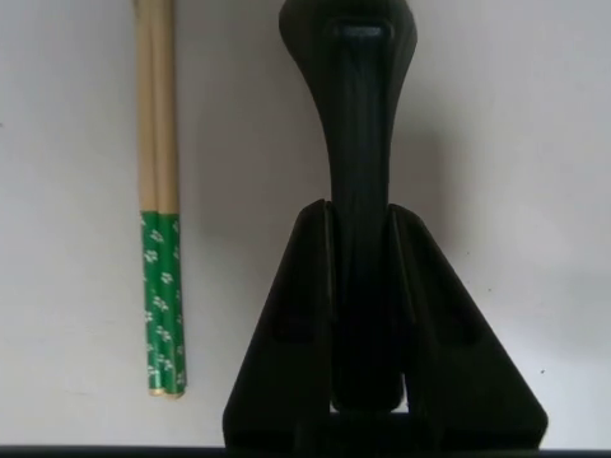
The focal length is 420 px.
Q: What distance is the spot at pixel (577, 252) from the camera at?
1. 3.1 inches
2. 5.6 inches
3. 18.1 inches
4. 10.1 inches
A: 2
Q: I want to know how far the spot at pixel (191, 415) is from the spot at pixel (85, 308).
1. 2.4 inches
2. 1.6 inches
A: 1
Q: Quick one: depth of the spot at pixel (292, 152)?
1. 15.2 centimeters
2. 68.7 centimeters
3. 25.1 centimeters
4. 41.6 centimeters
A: 1
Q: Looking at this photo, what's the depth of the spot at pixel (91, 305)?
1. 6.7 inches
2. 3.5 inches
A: 1
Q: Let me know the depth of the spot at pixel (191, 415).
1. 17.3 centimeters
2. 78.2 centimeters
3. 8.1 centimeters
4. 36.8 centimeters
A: 1
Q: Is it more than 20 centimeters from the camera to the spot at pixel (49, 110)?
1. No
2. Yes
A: 1
